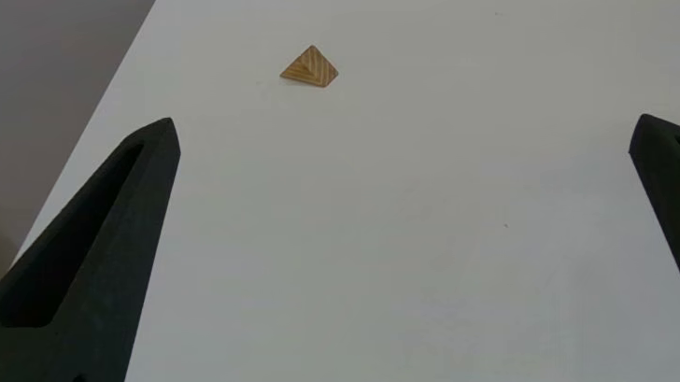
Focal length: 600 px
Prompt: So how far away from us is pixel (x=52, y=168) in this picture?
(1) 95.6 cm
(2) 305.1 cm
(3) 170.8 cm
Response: (1) 95.6 cm

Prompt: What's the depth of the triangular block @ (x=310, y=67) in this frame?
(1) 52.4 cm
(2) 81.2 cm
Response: (1) 52.4 cm

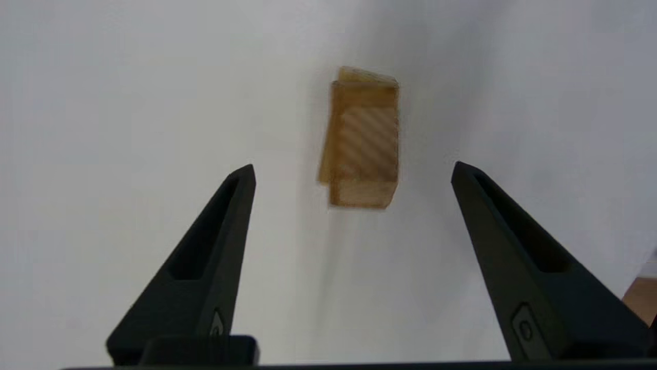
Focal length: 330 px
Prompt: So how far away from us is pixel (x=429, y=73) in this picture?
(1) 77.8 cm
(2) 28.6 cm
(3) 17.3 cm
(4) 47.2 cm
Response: (3) 17.3 cm

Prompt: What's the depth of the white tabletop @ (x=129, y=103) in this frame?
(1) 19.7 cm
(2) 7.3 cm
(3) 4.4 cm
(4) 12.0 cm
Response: (1) 19.7 cm

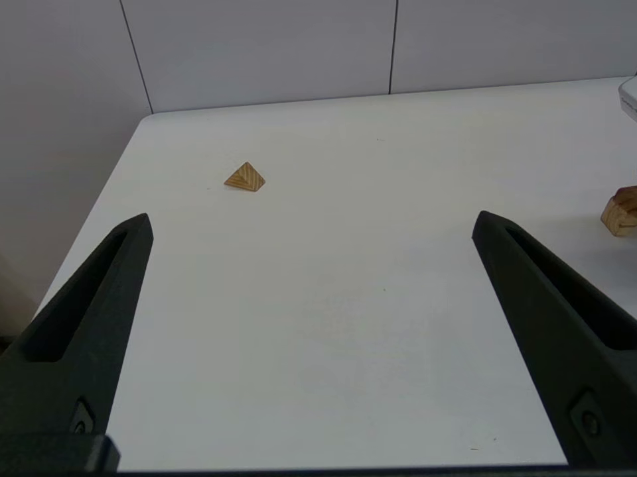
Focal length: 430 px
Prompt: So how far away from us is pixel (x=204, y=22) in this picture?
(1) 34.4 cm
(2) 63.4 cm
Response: (2) 63.4 cm

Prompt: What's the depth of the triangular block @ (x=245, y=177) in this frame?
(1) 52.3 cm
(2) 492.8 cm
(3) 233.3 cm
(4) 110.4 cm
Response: (1) 52.3 cm

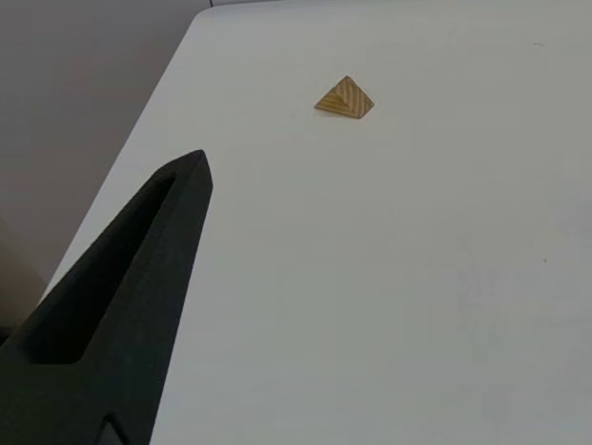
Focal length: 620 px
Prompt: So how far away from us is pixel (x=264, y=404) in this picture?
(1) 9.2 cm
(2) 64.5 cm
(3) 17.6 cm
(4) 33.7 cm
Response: (4) 33.7 cm

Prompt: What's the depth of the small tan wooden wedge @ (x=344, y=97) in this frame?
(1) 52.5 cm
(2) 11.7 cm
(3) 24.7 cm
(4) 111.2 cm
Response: (1) 52.5 cm

